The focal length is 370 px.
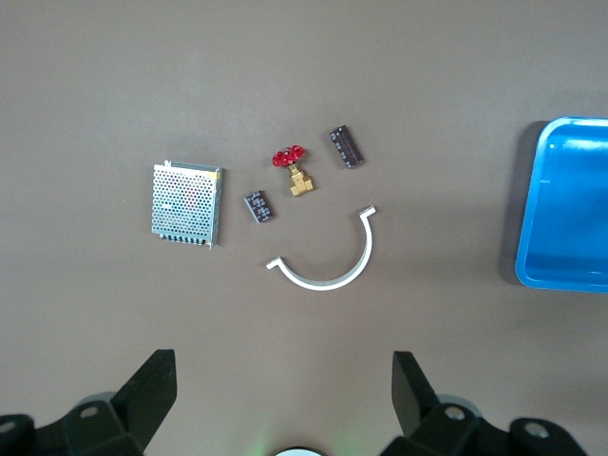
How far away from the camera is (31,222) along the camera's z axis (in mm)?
636

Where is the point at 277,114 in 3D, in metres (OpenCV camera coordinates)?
(-0.046, -0.185, 0.580)

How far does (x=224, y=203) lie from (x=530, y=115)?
1.644 ft

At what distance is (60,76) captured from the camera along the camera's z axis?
58.5cm

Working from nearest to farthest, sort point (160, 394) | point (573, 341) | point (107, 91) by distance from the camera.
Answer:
1. point (160, 394)
2. point (107, 91)
3. point (573, 341)

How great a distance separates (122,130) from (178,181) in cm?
13.6

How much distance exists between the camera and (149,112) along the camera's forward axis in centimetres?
58.9

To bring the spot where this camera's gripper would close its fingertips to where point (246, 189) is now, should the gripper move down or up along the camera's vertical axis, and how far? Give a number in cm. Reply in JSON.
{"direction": "up", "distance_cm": 13.2}

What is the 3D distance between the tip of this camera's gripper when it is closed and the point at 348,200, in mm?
458

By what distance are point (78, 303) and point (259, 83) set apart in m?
0.505

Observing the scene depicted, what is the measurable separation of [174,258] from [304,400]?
0.350 metres

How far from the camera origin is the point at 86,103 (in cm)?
59.1

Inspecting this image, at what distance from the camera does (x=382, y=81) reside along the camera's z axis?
0.562 m

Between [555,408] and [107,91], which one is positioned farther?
[555,408]

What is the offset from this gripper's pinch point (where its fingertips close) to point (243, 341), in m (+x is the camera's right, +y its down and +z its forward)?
(-0.103, 0.134, 0.496)

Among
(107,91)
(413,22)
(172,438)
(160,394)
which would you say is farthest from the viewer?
(172,438)

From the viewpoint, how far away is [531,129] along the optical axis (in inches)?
22.26

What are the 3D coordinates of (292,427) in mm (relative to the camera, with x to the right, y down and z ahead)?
(-28, 367, 690)

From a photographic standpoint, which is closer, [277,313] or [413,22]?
[413,22]

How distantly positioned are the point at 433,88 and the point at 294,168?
0.803 ft

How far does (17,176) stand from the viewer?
24.43 inches

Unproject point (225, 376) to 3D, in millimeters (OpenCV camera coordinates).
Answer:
(-150, 267, 676)

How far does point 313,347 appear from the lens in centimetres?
65.6

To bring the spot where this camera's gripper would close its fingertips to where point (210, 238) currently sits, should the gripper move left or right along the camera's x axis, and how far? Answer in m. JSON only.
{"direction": "left", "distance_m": 0.143}

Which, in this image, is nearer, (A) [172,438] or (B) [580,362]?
(B) [580,362]

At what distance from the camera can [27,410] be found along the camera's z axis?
71.2cm

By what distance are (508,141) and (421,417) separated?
1.876 feet
